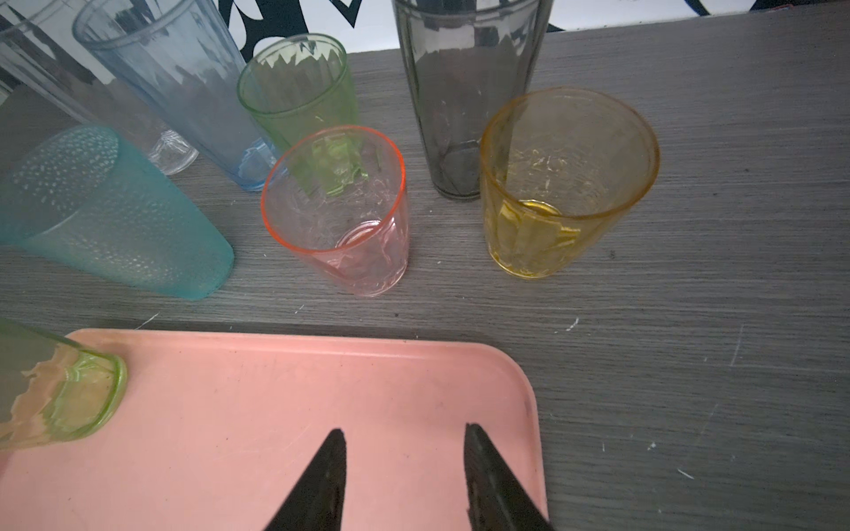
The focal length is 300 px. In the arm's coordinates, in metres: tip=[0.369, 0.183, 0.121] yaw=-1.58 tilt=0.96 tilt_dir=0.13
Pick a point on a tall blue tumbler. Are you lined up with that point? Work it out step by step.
Tall blue tumbler: at (164, 43)
Where the gripper would land if it went straight down: (437, 435)
Gap right in the picture: about -0.139 m
Gap up in the picture: about 0.199 m
Picture right, in the arm's axes = (cos(yaw), sin(yaw)) = (cos(-1.58), sin(-1.58)) = (-0.009, -1.000)
Picture up, in the arm's axes = (-sin(yaw), cos(yaw)) = (1.000, -0.009)
Move = gap right * picture right + gap up * picture up = -0.139 * (-0.009, -1.000) + 0.199 * (1.000, -0.009) = (0.200, 0.137) m
Target = tip + move = (0.369, 0.183) + (0.200, 0.137) = (0.569, 0.320) m
Distance to move = sqrt(0.200^2 + 0.137^2) = 0.242 m
Lined up (within 0.02 m)? 0.242 >= 0.02, so no
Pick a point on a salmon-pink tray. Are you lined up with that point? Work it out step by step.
Salmon-pink tray: at (231, 408)
Where the gripper would land if it went straight down: (437, 435)
Gap right in the picture: about -0.145 m
Gap up in the picture: about 0.018 m
Picture right, in the arm's axes = (cos(yaw), sin(yaw)) = (cos(-1.58), sin(-1.58)) = (-0.009, -1.000)
Picture up, in the arm's axes = (-sin(yaw), cos(yaw)) = (1.000, -0.009)
Move = gap right * picture right + gap up * picture up = -0.145 * (-0.009, -1.000) + 0.018 * (1.000, -0.009) = (0.019, 0.145) m
Target = tip + move = (0.369, 0.183) + (0.019, 0.145) = (0.388, 0.328) m
Distance to move = sqrt(0.019^2 + 0.145^2) = 0.146 m
Lined up (within 0.02 m)? 0.146 >= 0.02, so no
